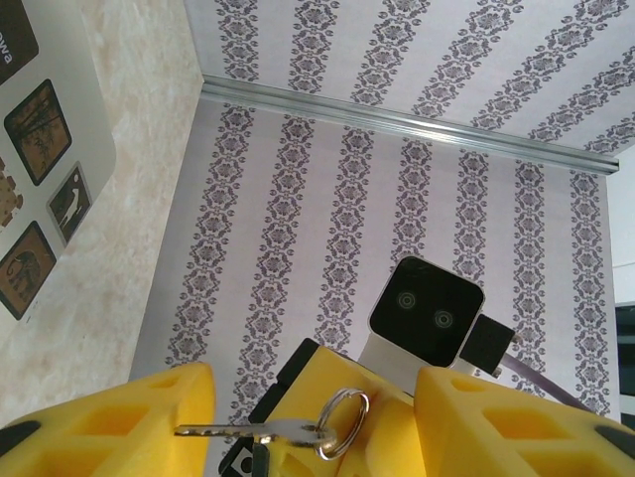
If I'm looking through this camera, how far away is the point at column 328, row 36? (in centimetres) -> Close to 68.3 centimetres.
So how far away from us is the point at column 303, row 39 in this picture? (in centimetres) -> Estimated at 69.9 centimetres.
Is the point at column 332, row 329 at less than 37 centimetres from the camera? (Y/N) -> N
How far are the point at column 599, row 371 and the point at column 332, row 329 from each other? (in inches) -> Roughly 22.3 inches.
